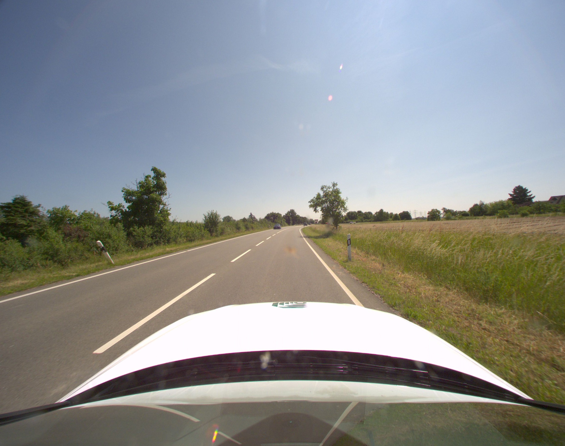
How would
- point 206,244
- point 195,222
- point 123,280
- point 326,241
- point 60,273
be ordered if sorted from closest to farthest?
point 123,280 → point 60,273 → point 206,244 → point 326,241 → point 195,222

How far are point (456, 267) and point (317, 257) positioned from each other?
487cm

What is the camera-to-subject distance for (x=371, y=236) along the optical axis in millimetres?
12732

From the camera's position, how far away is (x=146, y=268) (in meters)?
7.37

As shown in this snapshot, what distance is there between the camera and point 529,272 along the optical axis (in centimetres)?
382

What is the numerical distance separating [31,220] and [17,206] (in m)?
2.72

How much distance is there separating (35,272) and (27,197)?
47.5 meters

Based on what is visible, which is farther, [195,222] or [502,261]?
[195,222]

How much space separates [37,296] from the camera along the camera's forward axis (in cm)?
454

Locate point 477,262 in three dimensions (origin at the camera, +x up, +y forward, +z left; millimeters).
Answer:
(-855, 4440, -4002)

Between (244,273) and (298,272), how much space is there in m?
1.67

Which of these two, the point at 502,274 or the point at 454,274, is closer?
the point at 502,274

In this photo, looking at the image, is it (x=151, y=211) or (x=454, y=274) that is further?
(x=151, y=211)

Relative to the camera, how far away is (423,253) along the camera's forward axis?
6.12 m

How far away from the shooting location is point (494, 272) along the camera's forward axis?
412 cm

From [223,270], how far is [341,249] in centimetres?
766

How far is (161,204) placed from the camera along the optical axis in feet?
56.3

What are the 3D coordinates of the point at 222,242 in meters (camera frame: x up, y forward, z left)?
(-1.68, 17.32, 5.21)

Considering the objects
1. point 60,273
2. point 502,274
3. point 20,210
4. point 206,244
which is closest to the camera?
point 502,274

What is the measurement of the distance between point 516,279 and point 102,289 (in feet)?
28.9

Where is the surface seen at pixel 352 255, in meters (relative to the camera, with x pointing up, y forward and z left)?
(-1.58, 9.91, -3.08)

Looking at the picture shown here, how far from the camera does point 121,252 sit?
10.4m

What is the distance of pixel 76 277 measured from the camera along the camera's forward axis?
20.8ft
